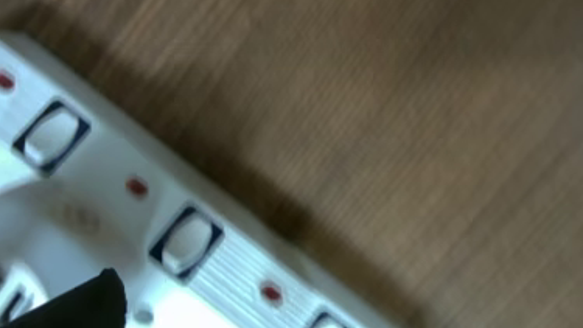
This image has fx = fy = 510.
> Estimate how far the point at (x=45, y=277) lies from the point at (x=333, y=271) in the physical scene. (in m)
0.089 m
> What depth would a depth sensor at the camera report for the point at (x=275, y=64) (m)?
0.177 m
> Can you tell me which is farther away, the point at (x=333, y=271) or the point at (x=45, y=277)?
The point at (x=333, y=271)
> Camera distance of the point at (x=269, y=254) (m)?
0.171 m
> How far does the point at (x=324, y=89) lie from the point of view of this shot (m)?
0.175 m
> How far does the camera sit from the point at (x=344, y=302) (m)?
0.174 m
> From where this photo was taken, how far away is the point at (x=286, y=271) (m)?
0.170 m
